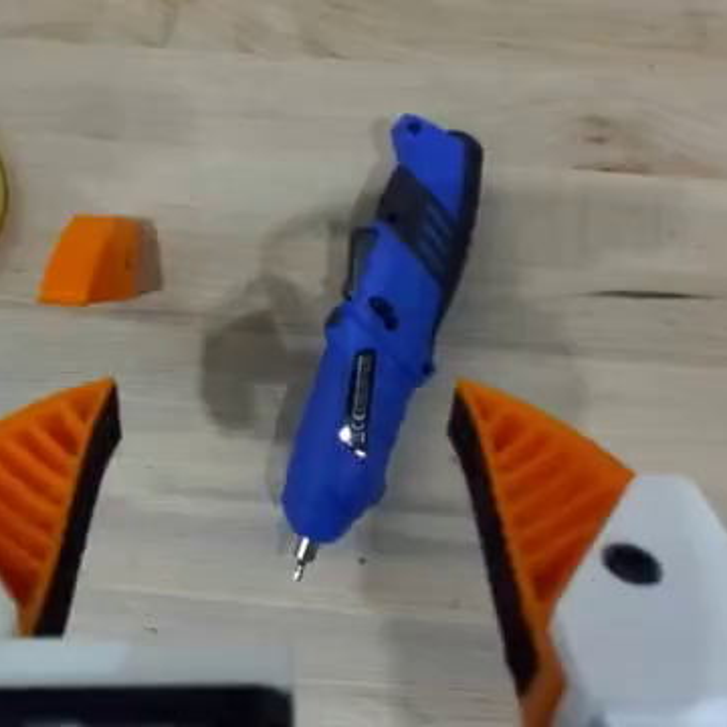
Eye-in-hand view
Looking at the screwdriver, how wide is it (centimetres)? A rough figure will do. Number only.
5
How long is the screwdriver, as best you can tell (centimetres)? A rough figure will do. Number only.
20
